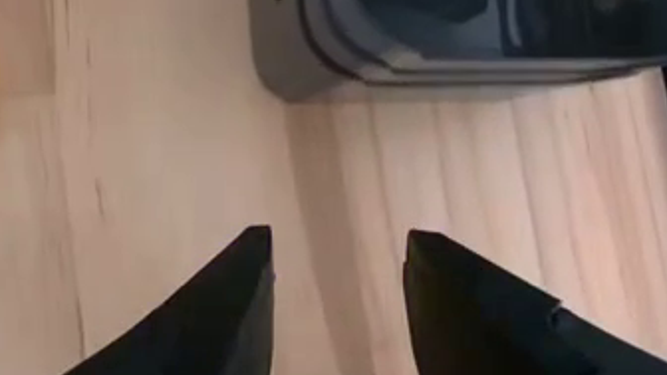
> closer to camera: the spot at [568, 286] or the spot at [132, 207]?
The spot at [132, 207]
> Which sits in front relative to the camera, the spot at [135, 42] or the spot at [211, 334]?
The spot at [211, 334]
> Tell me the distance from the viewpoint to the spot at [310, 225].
33.4 centimeters
